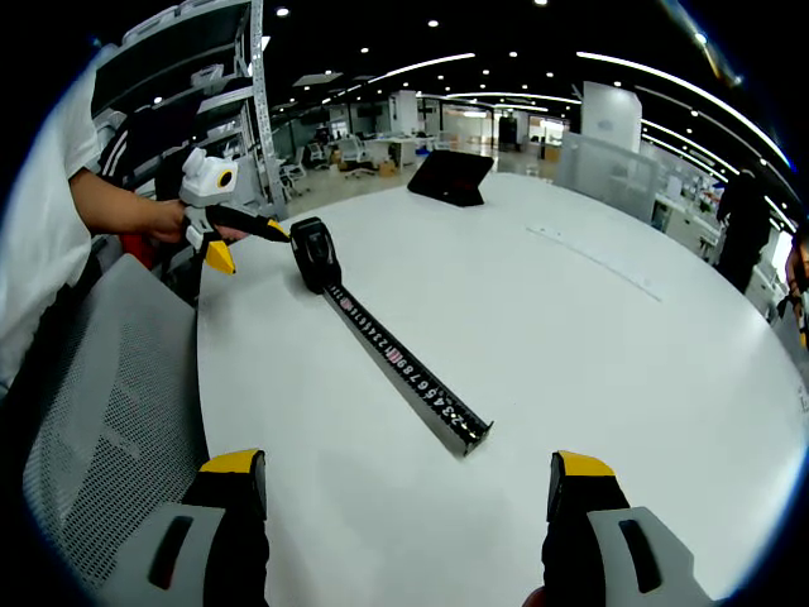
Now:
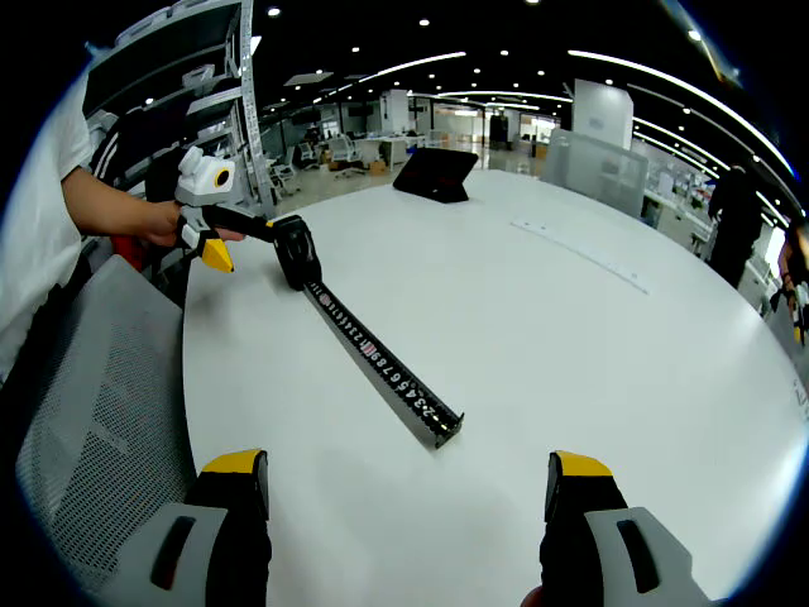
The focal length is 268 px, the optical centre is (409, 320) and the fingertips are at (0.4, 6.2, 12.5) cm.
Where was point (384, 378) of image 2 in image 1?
[412, 386]
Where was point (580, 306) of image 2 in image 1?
[596, 313]
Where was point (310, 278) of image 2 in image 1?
[330, 282]
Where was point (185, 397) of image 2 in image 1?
[201, 401]
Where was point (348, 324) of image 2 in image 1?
[372, 330]
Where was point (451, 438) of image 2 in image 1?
[479, 445]
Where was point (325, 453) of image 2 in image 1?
[334, 455]
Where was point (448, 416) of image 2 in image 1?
[476, 424]
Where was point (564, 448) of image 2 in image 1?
[568, 449]
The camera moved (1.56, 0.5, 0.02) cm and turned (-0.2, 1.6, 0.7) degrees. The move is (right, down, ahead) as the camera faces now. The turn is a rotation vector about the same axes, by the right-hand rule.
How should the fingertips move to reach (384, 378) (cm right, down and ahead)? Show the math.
In image 1: (412, 386)
Lens distortion: small
Without the rotation = (412, 386) rotated by (0.2, -1.6, -0.7) degrees = (405, 385)
Shift in x = 405 - 384 = 21 px
Pixels from centre = 405 - 409 = -4 px
Depth = (focal length · move right - pixels from centre · move ahead) / shift = (268 · 1.56 - (-4) · 0.02) / 21 = (418.08 - (-0.08)) / 21 = 418.16 / 21 = 19.9 cm
Right of the camera = (x - centre x) · depth / focal length = (384 - 409) · 19.9 / 268 = -1.9 cm
Down from the camera = (y - centre y) · depth / focal length = (378 - 320) · 19.9 / 268 = 4.3 cm
Offset = (right, down, depth) - fingertips = (-1.9, 4.3, 19.9) - (0.4, 6.2, 12.5) = (-2.3, -1.9, 7.4) cm
Would the fingertips close on that exact spot? no
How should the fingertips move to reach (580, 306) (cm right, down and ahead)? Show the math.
In image 1: (596, 313)
Lens distortion: too large to triangulate
Depth by eye ≈ 27.6 cm
Right of the camera ≈ 20.7 cm
Down from the camera ≈ -1.7 cm
Offset = (right, down, depth) - fingertips = (20.7, -1.7, 27.6) - (0.4, 6.2, 12.5) = (20.3, -7.9, 15.1) cm
Would the fingertips close on that exact spot? no
